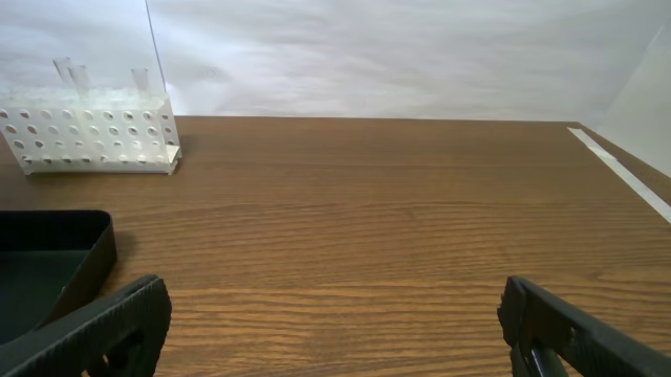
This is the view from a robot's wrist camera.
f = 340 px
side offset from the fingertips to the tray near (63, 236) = 0.259m left
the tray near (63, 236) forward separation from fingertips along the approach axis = 0.151m
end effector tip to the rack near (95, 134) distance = 0.420m
